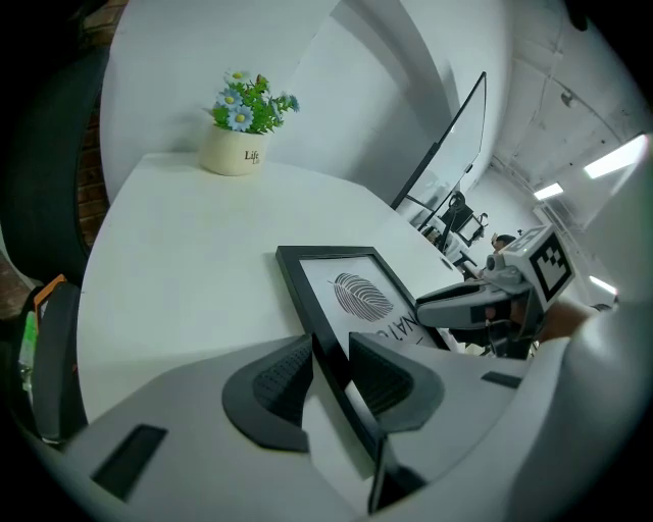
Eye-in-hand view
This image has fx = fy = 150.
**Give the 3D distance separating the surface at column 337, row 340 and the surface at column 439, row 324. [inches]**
About 4.8 inches

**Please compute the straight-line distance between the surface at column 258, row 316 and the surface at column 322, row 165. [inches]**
About 30.8 inches

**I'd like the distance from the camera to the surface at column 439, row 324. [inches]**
About 5.6 inches

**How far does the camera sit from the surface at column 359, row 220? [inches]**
About 13.1 inches

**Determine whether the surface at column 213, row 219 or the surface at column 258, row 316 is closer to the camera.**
The surface at column 258, row 316

